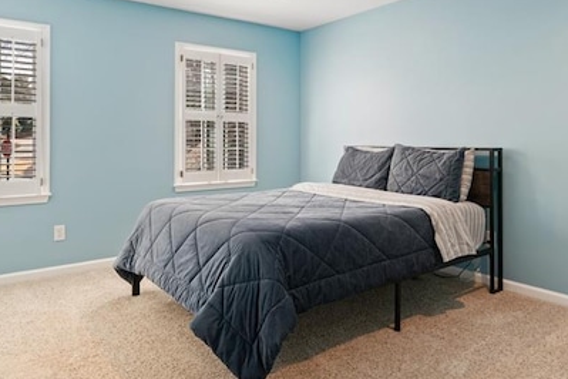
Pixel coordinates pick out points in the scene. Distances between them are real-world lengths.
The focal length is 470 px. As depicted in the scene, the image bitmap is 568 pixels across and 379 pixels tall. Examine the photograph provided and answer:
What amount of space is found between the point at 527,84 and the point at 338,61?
6.88 ft

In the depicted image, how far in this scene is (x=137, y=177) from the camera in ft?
14.6

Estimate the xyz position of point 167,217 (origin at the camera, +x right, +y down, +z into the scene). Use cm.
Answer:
(-72, 17, 297)

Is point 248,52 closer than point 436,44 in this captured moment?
No

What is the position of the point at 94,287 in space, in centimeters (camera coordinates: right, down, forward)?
(-146, 75, 374)

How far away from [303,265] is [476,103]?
2.24 meters

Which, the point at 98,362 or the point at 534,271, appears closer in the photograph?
the point at 98,362

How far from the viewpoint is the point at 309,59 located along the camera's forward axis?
17.5 feet

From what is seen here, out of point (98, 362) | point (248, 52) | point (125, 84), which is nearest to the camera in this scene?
point (98, 362)

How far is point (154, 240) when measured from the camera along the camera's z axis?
9.88ft

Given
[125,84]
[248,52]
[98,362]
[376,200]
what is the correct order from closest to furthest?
[98,362] → [376,200] → [125,84] → [248,52]

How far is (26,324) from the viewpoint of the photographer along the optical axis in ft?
9.88

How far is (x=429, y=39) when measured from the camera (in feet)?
13.2

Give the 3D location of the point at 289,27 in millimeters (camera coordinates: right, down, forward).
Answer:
(69, -1856, 5265)

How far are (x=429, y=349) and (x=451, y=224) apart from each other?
93 cm

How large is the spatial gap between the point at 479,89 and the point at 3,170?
385 cm

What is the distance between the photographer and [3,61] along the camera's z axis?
373cm

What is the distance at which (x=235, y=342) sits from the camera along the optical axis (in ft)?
7.04

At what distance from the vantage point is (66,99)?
157 inches

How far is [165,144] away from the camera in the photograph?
15.0ft

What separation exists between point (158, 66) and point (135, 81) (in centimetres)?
28

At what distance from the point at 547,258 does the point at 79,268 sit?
3739 mm

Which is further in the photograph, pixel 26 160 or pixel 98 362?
pixel 26 160
